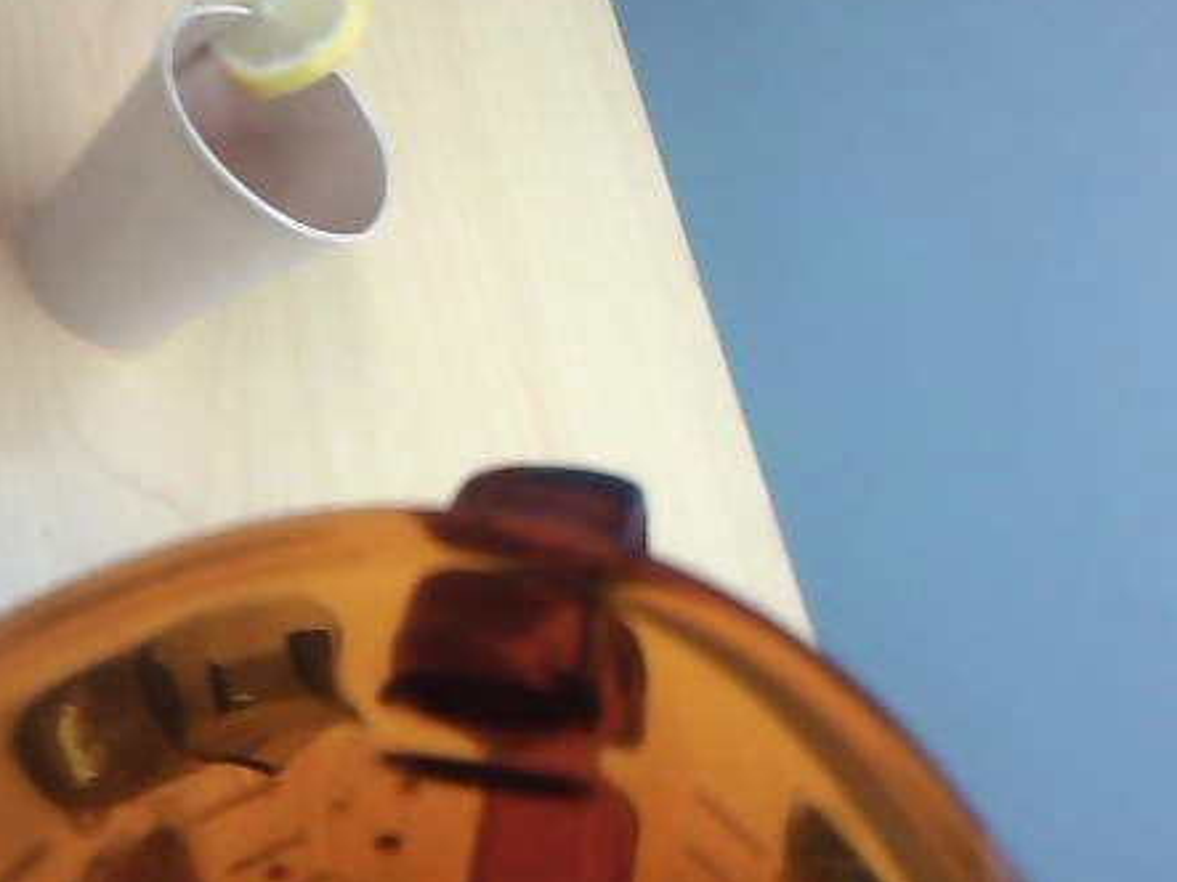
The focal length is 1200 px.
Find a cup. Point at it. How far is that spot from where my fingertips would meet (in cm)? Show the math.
Where the fingertips would meet: pixel (489, 854), depth ≈ 9.6 cm
Cup: pixel (205, 189), depth ≈ 31.1 cm
Ahead = object depth - fingertip depth = 31.1 - 9.6 = 21.5 cm
Right of the fingertips ≈ -9.3 cm
Down from the fingertips ≈ -8.7 cm
Straight-line distance = √(ahead² + right² + down²) = √(21.5² + (-9.3)² + (-8.7)²) = 25.0 cm
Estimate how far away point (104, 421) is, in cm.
35.9
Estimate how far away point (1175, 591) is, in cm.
152.0
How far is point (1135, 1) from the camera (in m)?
1.683
